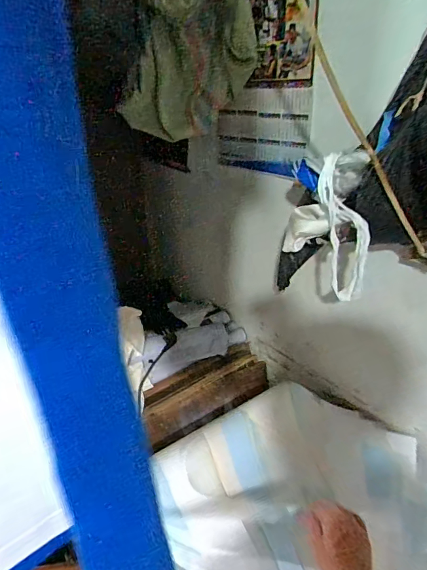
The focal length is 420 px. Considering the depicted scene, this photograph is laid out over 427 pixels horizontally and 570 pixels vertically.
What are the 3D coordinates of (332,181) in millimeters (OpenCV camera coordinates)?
(203, -176, 714)

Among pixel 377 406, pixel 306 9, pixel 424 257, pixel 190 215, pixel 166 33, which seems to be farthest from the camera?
pixel 190 215

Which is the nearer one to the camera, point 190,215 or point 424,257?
point 424,257

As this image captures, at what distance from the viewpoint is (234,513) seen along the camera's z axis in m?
0.792

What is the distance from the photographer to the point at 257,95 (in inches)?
39.54

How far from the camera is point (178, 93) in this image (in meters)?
1.020

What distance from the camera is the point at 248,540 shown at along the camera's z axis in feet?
2.452

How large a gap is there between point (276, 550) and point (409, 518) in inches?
12.82

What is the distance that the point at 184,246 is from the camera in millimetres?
1332

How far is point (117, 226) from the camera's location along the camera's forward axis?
131.0 cm

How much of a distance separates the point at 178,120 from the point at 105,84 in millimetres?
200

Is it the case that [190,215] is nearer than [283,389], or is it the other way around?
[283,389]

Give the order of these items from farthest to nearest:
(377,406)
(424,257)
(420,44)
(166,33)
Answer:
(377,406), (166,33), (424,257), (420,44)

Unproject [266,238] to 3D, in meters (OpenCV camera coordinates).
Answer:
(0.147, -0.129, 1.150)

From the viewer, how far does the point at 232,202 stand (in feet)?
3.903

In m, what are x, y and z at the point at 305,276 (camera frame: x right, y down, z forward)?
(0.233, -0.022, 1.060)

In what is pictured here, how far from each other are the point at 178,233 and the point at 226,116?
1.283ft

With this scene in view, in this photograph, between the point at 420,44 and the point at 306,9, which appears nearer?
the point at 420,44

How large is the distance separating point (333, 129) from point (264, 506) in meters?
0.755

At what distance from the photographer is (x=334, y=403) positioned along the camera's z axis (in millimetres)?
1106

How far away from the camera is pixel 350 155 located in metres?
0.732

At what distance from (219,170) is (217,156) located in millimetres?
37

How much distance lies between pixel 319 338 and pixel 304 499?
0.426 metres
